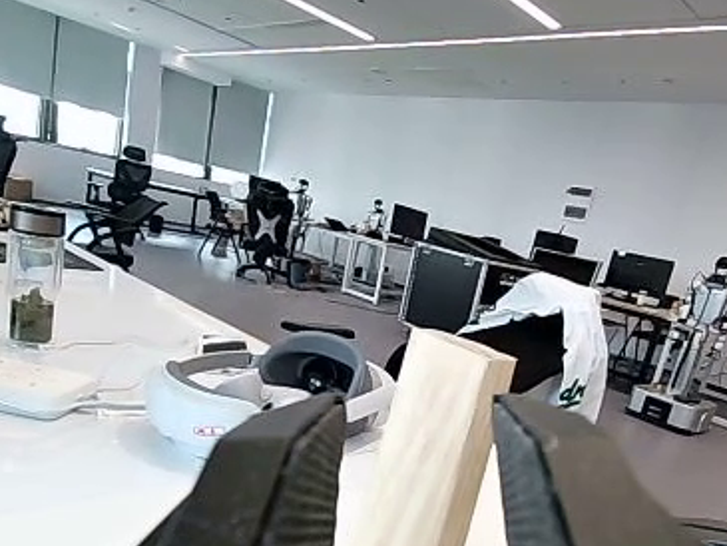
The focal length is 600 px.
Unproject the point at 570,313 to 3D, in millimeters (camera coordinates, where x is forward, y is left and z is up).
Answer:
(1668, -586, -114)

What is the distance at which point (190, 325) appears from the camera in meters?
1.152

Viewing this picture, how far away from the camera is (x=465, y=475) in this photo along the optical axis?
173 mm

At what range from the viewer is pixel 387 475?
0.190 m

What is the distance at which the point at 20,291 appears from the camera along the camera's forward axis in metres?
0.863

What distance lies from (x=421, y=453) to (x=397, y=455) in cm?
1.0

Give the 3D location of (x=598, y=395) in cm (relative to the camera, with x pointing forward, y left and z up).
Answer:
(164.1, -67.0, -34.5)

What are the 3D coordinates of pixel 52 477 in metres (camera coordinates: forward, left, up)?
(0.511, 0.261, -0.173)

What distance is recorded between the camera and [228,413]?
574 mm

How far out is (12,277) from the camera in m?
0.864

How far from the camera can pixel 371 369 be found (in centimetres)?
72.6

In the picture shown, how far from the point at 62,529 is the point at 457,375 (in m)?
0.387

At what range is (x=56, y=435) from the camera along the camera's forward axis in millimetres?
596

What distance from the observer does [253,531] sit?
0.060 metres

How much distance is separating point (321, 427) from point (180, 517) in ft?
0.079
